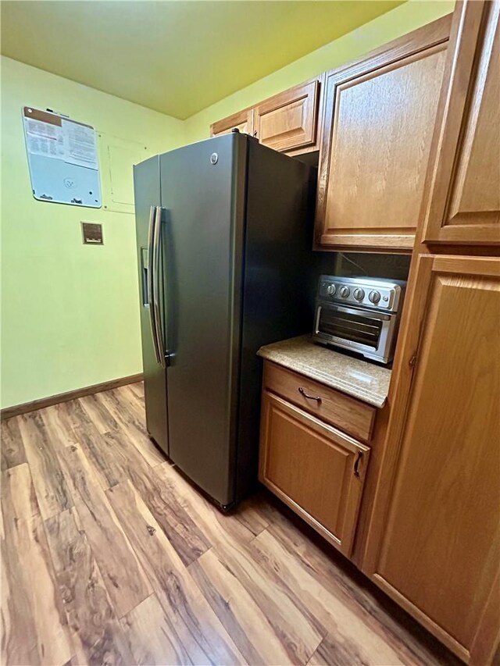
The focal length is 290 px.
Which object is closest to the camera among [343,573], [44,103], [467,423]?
[467,423]

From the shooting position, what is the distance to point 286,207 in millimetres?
1334

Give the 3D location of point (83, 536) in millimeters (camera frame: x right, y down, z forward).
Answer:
(-797, 970, 1396)

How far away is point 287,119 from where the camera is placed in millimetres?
1428

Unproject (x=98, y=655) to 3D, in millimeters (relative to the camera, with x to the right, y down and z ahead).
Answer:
(-510, 1088, 985)

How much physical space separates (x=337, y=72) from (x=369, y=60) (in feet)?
0.47

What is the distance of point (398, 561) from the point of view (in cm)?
102

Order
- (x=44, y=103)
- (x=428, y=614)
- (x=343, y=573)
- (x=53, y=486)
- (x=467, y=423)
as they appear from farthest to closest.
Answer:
1. (x=44, y=103)
2. (x=53, y=486)
3. (x=343, y=573)
4. (x=428, y=614)
5. (x=467, y=423)

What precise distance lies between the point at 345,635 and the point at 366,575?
0.68 ft

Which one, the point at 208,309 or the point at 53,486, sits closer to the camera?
the point at 208,309

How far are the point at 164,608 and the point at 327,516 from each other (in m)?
0.73

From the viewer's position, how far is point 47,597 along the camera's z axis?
114cm

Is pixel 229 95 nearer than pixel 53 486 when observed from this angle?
No

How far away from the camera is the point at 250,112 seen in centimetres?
159

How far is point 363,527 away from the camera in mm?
1119

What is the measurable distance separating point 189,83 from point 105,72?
1.79 ft

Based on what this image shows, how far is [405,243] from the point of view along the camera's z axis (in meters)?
1.13

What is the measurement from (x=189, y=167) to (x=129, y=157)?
5.22ft

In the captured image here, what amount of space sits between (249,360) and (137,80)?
215 centimetres

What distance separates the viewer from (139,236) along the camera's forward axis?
1.71 meters

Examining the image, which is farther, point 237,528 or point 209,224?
point 237,528

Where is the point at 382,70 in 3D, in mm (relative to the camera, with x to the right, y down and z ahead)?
(499, -990, 1103)

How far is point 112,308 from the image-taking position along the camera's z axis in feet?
8.61
